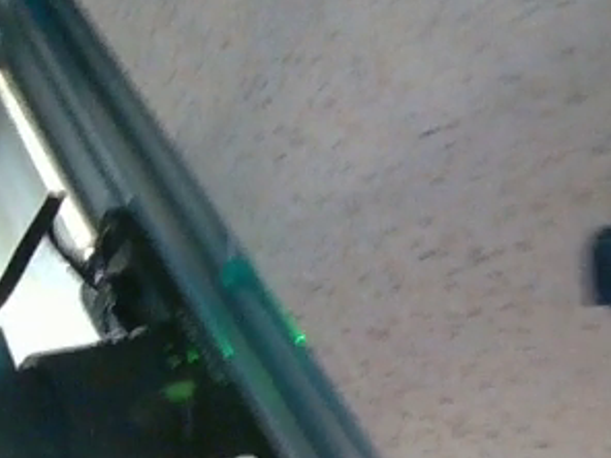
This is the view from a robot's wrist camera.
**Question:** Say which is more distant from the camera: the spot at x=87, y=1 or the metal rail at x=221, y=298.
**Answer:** spot at x=87, y=1

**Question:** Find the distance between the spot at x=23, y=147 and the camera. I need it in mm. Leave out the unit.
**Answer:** 542

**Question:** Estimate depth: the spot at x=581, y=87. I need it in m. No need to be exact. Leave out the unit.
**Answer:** 0.21

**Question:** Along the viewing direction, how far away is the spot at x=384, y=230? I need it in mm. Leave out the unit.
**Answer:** 276

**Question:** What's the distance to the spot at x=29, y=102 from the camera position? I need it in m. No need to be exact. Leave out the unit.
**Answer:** 0.52

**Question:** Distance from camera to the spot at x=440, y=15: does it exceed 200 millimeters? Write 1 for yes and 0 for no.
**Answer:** 1

